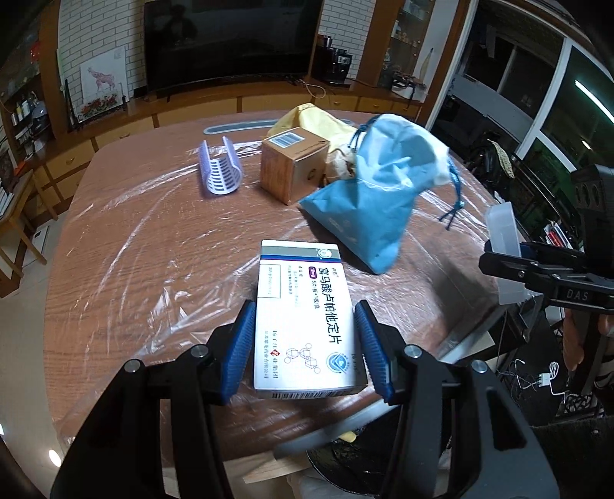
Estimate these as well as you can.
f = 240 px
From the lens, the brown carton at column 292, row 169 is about 8in away.
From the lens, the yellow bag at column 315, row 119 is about 10in away.
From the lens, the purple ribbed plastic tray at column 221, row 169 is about 10in away.
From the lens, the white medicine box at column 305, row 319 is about 4in away.
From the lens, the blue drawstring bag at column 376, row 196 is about 6in away.
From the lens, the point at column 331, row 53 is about 55in away.
